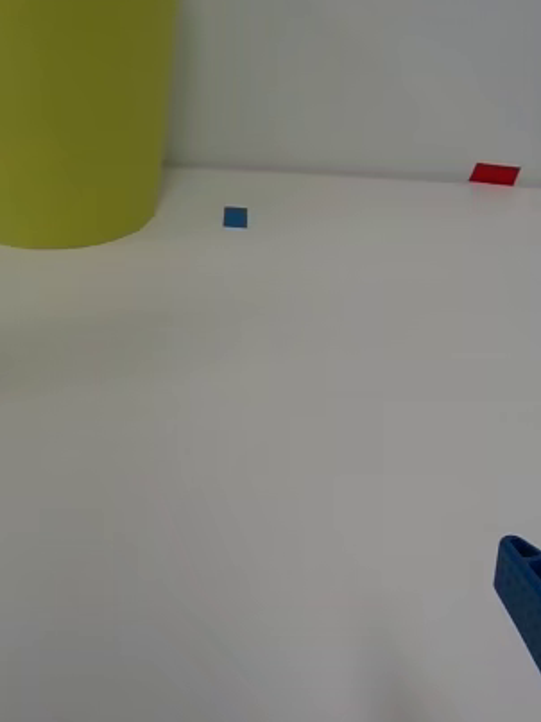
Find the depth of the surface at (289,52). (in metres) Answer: 0.592 m
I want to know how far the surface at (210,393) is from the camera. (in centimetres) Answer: 37.7 cm
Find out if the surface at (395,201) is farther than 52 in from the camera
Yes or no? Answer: No
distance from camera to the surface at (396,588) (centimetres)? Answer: 28.7 cm
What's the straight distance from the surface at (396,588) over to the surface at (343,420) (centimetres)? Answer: 10.4 cm
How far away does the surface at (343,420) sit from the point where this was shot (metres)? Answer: 0.370 m
